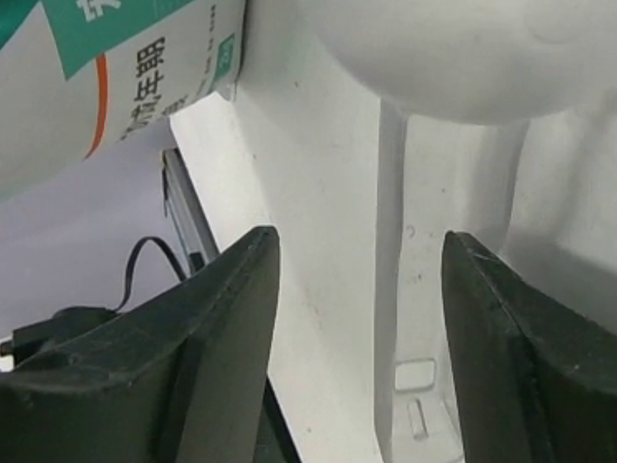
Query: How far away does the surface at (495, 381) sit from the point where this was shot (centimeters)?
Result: 9.4 cm, roughly.
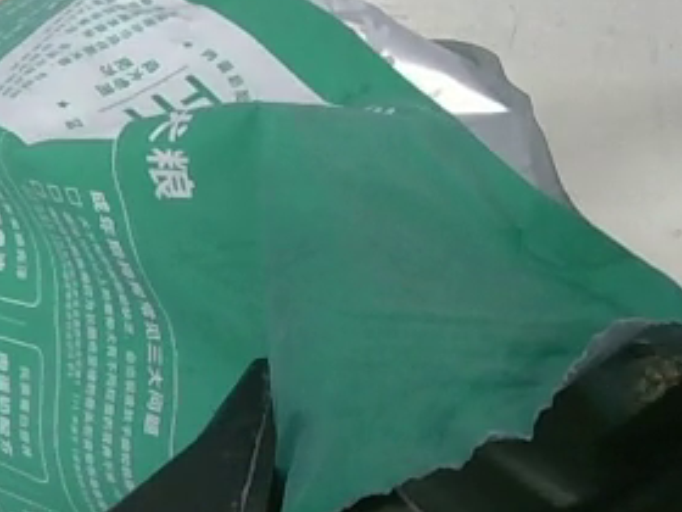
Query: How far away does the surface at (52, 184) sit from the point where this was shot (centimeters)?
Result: 15.9 cm, roughly.
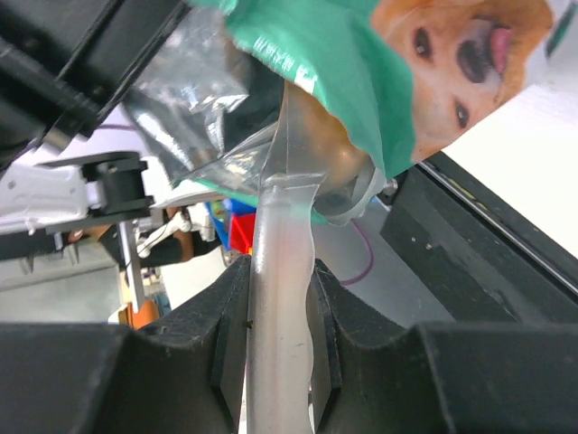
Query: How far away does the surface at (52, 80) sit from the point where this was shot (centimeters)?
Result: 15.8 cm, roughly.
